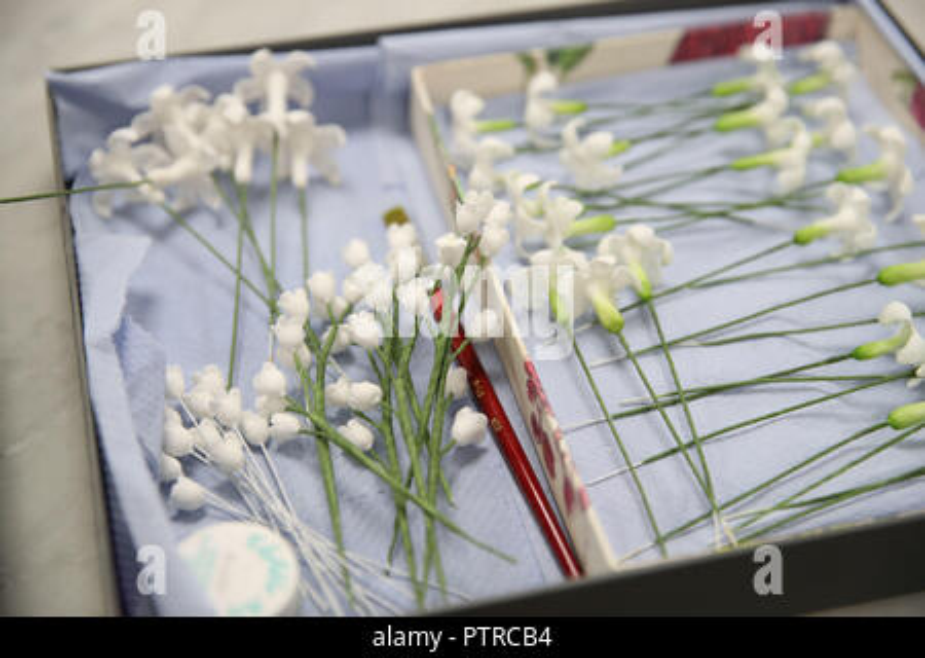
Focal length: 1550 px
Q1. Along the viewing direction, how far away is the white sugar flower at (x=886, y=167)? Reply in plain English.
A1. About 54.1 cm from the camera.

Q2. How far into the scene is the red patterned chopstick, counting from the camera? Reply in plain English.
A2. I'd estimate 48.1 cm.

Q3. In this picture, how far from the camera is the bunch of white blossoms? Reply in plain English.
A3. About 55.3 cm.

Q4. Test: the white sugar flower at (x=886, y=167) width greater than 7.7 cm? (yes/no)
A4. No

